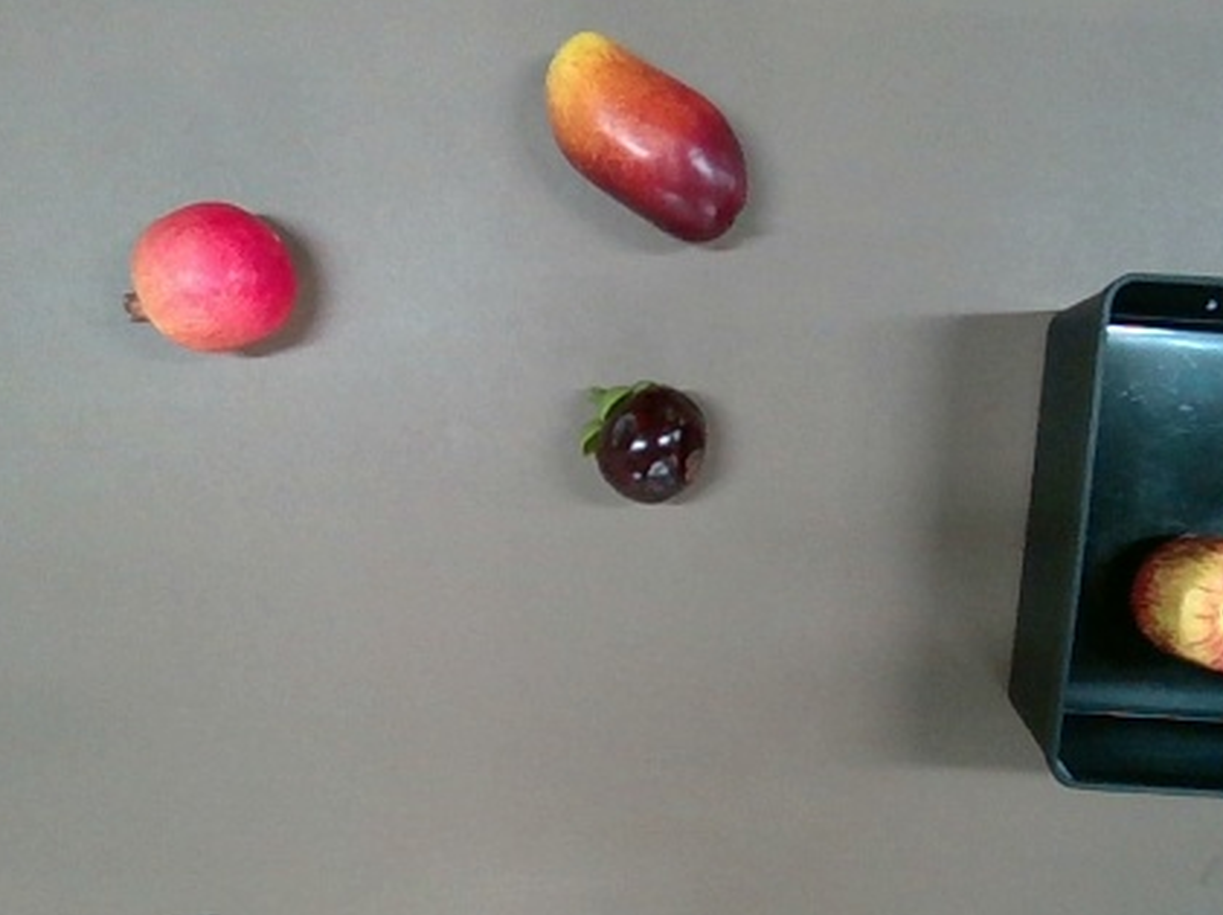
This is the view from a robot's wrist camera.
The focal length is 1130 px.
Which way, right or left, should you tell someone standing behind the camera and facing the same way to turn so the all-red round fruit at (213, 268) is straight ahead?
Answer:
left
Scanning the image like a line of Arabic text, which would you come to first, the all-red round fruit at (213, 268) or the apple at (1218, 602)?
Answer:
the apple
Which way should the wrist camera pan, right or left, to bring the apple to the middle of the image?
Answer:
right
